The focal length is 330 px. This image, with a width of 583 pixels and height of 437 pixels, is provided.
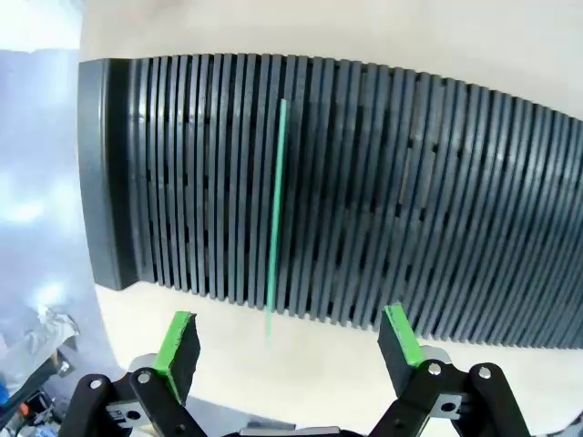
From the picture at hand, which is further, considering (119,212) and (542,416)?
(542,416)

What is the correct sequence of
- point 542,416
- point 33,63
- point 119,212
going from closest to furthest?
point 119,212 → point 542,416 → point 33,63

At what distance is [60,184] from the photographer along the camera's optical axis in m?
1.405

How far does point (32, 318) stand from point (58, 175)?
1164mm

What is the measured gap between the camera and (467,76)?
7.01 inches

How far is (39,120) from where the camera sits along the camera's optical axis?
4.293 feet

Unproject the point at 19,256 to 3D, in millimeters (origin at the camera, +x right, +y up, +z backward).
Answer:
(-1834, -222, -1680)

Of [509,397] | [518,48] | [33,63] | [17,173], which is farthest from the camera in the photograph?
[17,173]

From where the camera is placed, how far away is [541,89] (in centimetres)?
16.6

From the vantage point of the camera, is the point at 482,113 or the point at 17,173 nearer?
the point at 482,113

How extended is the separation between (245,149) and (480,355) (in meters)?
0.246

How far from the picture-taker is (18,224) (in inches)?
62.42

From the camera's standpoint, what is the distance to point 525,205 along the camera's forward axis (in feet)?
0.580

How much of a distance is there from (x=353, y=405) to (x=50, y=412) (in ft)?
12.231

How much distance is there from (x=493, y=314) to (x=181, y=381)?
211 mm

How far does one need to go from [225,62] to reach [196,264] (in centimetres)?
14.4

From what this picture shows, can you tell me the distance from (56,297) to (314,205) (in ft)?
7.100

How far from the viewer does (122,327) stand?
1.045 ft

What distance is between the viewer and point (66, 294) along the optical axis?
5.442 feet

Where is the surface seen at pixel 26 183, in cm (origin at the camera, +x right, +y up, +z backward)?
(-151.6, 23.0, -145.0)

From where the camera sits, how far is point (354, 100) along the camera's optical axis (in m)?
0.180

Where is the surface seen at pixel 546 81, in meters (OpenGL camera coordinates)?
(0.177, 0.098, -0.163)

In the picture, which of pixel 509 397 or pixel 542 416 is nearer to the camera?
pixel 509 397
